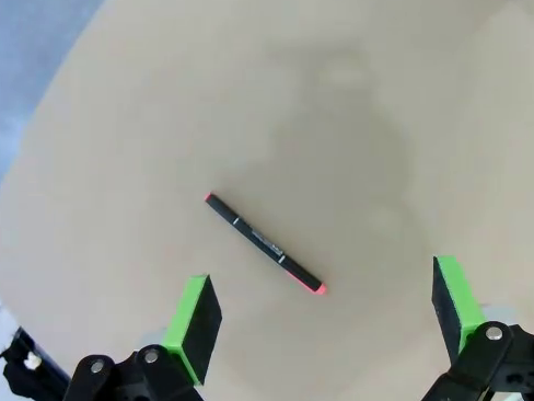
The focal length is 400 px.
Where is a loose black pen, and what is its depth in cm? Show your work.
Location: (264, 244)
Edges: (206, 196), (323, 292)
Size in pixels = √((323 − 206)² + (292 − 196)²) = 151 px
Actual size ≈ 13.6 cm
Depth = focal length × actual size ÷ size in pixels = 400 × 13.6 ÷ 151 = 36.0 cm
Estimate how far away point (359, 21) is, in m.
0.321
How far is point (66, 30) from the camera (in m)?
1.259
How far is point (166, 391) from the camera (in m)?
0.083
